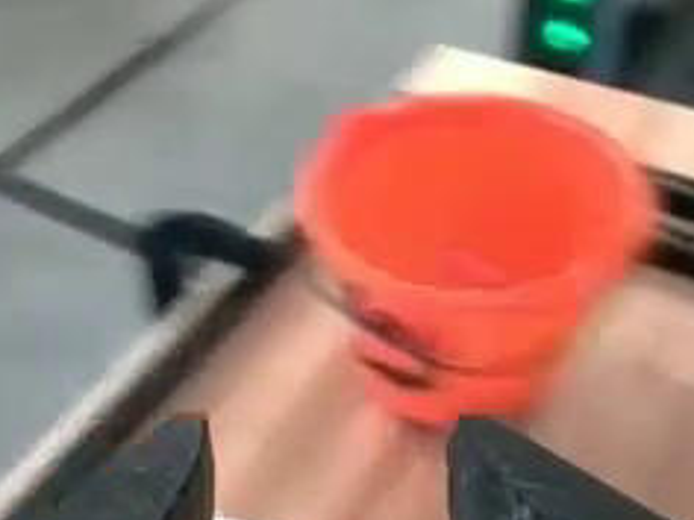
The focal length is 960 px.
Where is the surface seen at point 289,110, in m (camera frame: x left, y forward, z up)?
(0.147, 2.361, 0.367)

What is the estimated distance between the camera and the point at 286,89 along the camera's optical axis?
2.432m

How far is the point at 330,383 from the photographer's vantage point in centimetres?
55.8

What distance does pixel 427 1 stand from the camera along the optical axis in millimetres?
2749

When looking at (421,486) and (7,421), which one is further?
(7,421)

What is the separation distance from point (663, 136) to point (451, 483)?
2.190 ft

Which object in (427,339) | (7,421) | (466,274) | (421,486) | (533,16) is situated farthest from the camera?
(533,16)

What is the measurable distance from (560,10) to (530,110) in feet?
5.724

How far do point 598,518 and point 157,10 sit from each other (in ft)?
9.364

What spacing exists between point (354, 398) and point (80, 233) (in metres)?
1.583

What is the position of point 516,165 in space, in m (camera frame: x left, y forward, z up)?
(-0.091, 0.539, 0.051)

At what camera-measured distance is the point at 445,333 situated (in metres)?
0.445

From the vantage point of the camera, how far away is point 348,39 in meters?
2.598

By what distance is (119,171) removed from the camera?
7.184 ft

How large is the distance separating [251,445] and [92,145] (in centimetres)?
186.8

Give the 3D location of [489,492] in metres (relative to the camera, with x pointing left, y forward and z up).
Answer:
(-0.013, 0.090, -0.022)

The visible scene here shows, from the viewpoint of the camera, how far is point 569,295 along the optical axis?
0.423 metres

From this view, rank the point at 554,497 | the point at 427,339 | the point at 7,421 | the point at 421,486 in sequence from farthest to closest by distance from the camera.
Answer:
1. the point at 7,421
2. the point at 421,486
3. the point at 427,339
4. the point at 554,497

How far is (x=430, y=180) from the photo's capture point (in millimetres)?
549

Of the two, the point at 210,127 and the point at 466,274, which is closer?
the point at 466,274

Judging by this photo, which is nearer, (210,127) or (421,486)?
(421,486)

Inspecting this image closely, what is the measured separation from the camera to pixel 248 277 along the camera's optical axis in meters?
0.604

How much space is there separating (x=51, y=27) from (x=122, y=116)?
561 mm
